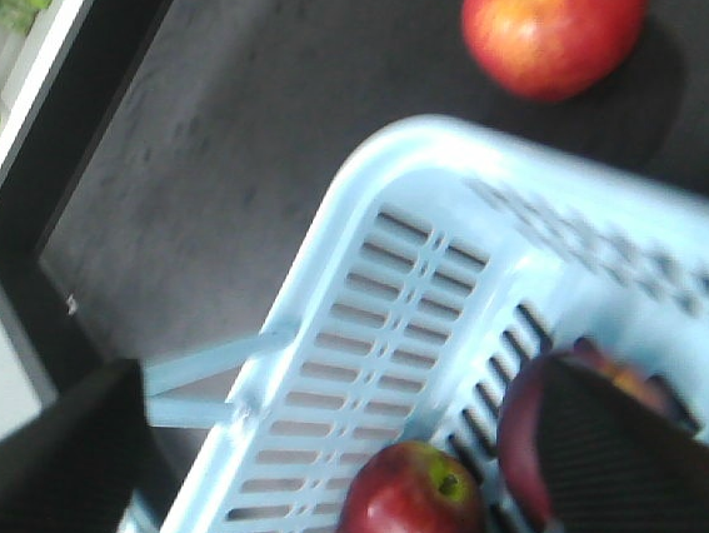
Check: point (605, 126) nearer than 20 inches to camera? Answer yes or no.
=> yes
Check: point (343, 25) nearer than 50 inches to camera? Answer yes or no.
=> yes
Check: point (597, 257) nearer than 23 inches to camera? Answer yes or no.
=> yes
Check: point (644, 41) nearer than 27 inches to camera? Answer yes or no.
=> yes
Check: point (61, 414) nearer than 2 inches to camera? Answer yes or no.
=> no
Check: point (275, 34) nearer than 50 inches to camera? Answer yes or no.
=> yes
